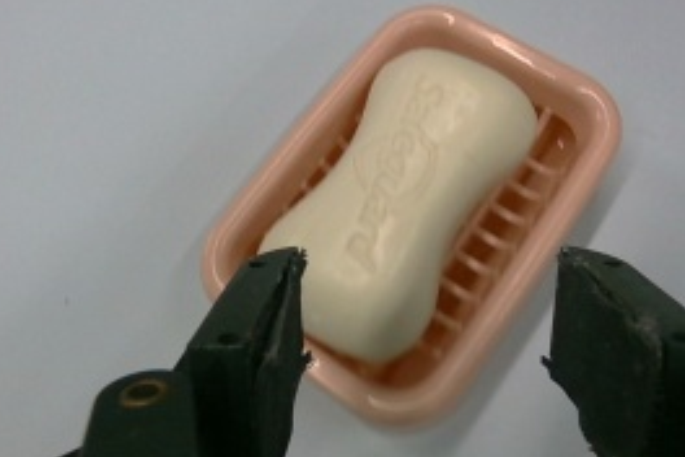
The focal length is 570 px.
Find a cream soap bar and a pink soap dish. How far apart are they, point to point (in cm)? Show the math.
Cream soap bar: pixel (439, 146), depth ≈ 16.3 cm
Pink soap dish: pixel (400, 393), depth ≈ 15.5 cm
Offset across the image ≈ 7.0 cm
Depth offset = 16.3 − 15.5 = 0.8 cm
Straight-line distance = √(offset across the image² + depth offset²) = √(7.0² + 0.8²) = 7.0 cm
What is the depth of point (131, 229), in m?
0.205
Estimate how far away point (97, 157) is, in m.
0.216
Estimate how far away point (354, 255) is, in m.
0.155
